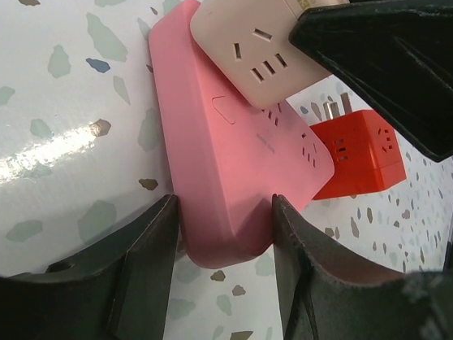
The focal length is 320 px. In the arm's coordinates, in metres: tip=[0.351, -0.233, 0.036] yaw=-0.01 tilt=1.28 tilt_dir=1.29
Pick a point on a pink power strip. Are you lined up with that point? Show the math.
Pink power strip: pixel (237, 154)
Where the gripper would land if lowered vertically: (223, 200)
Offset right in the image ≈ -0.001 m
Offset up in the image ≈ 0.020 m
Image right, in the arm's axes = (cos(yaw), sin(yaw)) = (cos(-0.01), sin(-0.01)) = (1.000, -0.010)
Image up, in the arm's axes = (-sin(yaw), cos(yaw)) = (0.010, 1.000)
Move = offset right × image right + offset up × image up = -0.001 × (1.000, -0.010) + 0.020 × (0.010, 1.000) = (-0.001, 0.020) m
New position = tip + move = (0.351, -0.233) + (-0.001, 0.020) = (0.350, -0.213) m
Distance to move = √((-0.001)² + 0.020²) = 0.02002 m
Lined up (within 0.02 m)? 0.02002 ≥ 0.02, so no
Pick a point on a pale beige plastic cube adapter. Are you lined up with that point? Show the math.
Pale beige plastic cube adapter: pixel (242, 23)
Where the gripper would land if lowered vertically: (223, 200)
Offset right in the image ≈ -0.021 m (measured parallel to the ground, though from here the point appears right of the landing spot)
Offset up in the image ≈ 0.067 m
Image right, in the arm's axes = (cos(yaw), sin(yaw)) = (cos(-0.01), sin(-0.01)) = (1.000, -0.010)
Image up, in the arm's axes = (-sin(yaw), cos(yaw)) = (0.010, 1.000)
Move = offset right × image right + offset up × image up = -0.021 × (1.000, -0.010) + 0.067 × (0.010, 1.000) = (-0.020, 0.067) m
New position = tip + move = (0.351, -0.233) + (-0.020, 0.067) = (0.331, -0.166) m
Distance to move = √((-0.020)² + 0.067²) = 0.070 m
Lined up (within 0.02 m)? 0.070 ≥ 0.02, so no
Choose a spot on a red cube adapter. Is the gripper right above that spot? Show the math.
Red cube adapter: pixel (361, 143)
Where the gripper would land if lowered vertically: (223, 200)
Offset right in the image ≈ 0.102 m
Offset up in the image ≈ 0.048 m
Image right, in the arm's axes = (cos(yaw), sin(yaw)) = (cos(-0.01), sin(-0.01)) = (1.000, -0.010)
Image up, in the arm's axes = (-sin(yaw), cos(yaw)) = (0.010, 1.000)
Move = offset right × image right + offset up × image up = 0.102 × (1.000, -0.010) + 0.048 × (0.010, 1.000) = (0.102, 0.047) m
New position = tip + move = (0.351, -0.233) + (0.102, 0.047) = (0.453, -0.186) m
Distance to move = √(0.102² + 0.047²) = 0.112 m
Lined up (within 0.02 m)? 0.112 ≥ 0.02, so no
